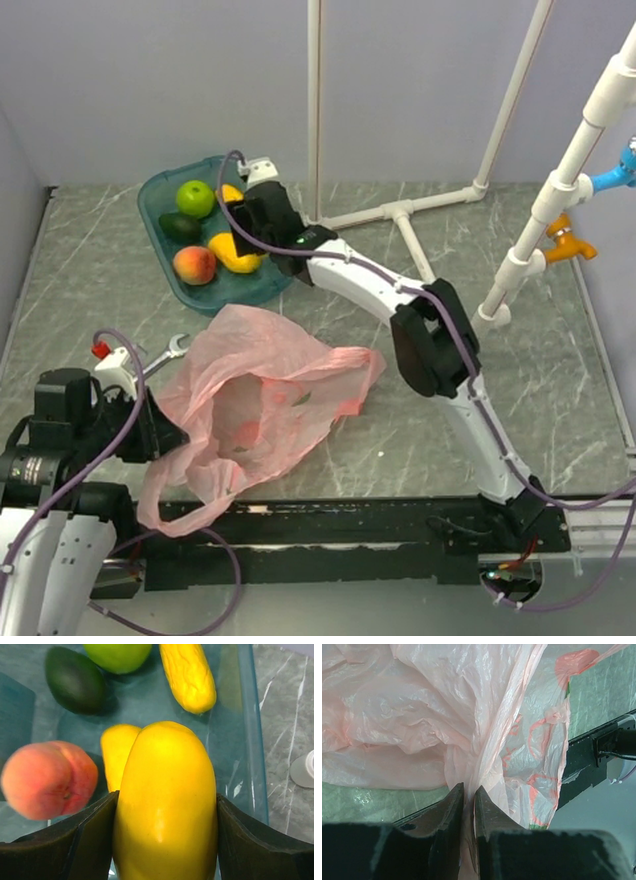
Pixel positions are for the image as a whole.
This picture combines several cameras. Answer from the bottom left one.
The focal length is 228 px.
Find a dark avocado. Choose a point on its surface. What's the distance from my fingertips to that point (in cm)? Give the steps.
Where the fingertips would meet: pixel (165, 797), depth ≈ 14.9 cm
Dark avocado: pixel (74, 678), depth ≈ 23.4 cm
Ahead = object depth − fingertip depth = 23.4 − 14.9 = 8.5 cm
Right of the fingertips ≈ -9.8 cm
Down from the fingertips ≈ -11.3 cm
Total distance = √(ahead² + right² + down²) = √(8.5² + (-9.8)² + (-11.3)²) = 17.2 cm
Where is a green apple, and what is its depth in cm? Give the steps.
Position in the image: (116, 655)
Opposite edges: (90, 659), (146, 659)
Apparent span = 146 − 90 = 56 px
True span ≈ 6.1 cm
Depth = focal length × true span ÷ apparent span = 228 × 6.1 ÷ 56 = 24.8 cm
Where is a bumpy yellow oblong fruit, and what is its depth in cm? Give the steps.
Position in the image: (188, 675)
Opposite edges: (168, 683), (209, 669)
Apparent span = √((209 − 168)² + (683 − 669)²) = 43 px
True span ≈ 4.5 cm
Depth = focal length × true span ÷ apparent span = 228 × 4.5 ÷ 43 = 23.9 cm
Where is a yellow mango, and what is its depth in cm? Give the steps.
Position in the image: (168, 764)
Opposite edges: (117, 808), (215, 808)
Apparent span = 215 − 117 = 98 px
True span ≈ 5.3 cm
Depth = focal length × true span ÷ apparent span = 228 × 5.3 ÷ 98 = 12.3 cm
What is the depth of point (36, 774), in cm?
18.9
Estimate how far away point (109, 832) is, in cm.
12.1
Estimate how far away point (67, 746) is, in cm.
21.3
